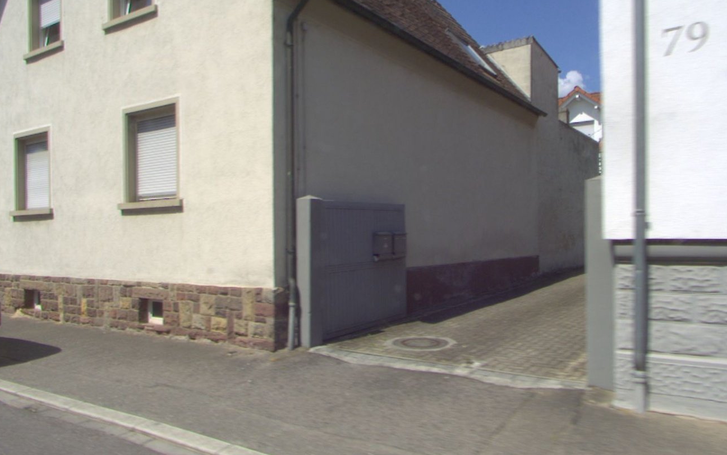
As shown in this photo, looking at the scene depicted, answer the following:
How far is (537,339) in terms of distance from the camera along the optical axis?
7.40m

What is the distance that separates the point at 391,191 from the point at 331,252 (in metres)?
2.09

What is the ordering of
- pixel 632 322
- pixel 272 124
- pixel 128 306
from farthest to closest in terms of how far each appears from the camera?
pixel 128 306 → pixel 272 124 → pixel 632 322

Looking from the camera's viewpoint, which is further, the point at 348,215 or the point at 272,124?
the point at 348,215

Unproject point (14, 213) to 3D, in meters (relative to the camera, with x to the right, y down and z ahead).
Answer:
(-6.67, -0.25, 10.75)

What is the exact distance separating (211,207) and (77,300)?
3628 mm

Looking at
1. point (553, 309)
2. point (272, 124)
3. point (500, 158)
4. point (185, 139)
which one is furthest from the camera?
point (500, 158)

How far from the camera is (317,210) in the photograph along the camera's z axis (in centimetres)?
707

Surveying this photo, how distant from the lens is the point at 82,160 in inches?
374

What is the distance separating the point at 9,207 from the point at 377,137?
7539 mm

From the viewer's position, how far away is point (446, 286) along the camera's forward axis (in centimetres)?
1060

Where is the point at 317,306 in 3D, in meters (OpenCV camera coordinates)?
(-0.59, 0.98, 7.07)

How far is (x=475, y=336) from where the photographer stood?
7637mm

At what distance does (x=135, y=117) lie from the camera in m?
8.85

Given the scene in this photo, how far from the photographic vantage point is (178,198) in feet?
26.2

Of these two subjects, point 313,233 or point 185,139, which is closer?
point 313,233

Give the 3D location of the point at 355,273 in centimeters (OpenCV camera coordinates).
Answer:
(-11, 64, 796)

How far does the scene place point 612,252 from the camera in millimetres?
4929

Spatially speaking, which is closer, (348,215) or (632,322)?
(632,322)

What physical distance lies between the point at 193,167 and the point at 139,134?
166cm

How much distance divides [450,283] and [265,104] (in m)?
5.32

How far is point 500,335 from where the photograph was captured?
7.58 metres

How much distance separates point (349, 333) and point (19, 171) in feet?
24.8
